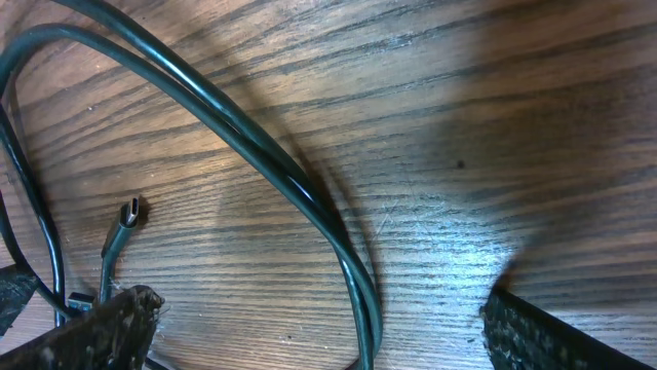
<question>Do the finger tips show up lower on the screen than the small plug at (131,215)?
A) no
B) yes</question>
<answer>B)</answer>
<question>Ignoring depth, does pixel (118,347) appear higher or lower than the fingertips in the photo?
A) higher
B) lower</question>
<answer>B)</answer>
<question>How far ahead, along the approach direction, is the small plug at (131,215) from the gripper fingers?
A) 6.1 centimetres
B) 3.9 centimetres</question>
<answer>B)</answer>
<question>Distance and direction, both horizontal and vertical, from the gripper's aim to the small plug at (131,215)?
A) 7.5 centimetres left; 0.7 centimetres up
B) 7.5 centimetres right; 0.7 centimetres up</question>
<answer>A)</answer>
